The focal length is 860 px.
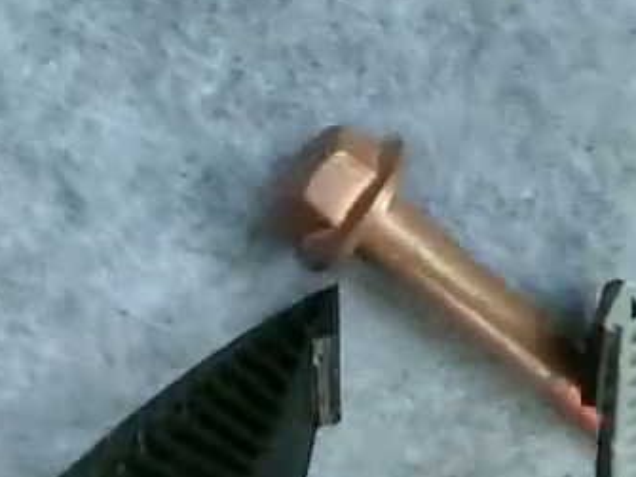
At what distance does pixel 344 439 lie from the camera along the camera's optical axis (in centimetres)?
12.4

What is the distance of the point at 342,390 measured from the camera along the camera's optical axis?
0.122 m

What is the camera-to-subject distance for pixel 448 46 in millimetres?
108

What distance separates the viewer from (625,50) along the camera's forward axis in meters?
0.109

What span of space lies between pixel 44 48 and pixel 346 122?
39mm

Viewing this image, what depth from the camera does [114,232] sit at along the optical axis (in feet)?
0.376

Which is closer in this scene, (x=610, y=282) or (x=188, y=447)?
(x=188, y=447)

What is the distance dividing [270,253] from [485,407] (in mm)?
38

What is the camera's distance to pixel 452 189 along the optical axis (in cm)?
11.4

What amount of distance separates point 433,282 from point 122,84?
0.047 meters

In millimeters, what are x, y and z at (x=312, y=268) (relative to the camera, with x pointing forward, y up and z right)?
(116, -4, -1)

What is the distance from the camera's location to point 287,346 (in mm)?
111

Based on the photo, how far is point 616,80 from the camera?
0.360 feet

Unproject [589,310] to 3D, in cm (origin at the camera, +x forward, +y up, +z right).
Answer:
(11.9, -1.0, 3.8)

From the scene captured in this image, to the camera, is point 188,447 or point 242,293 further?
point 242,293

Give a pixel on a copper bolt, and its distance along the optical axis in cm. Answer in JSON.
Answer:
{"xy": [422, 253], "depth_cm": 11.2}
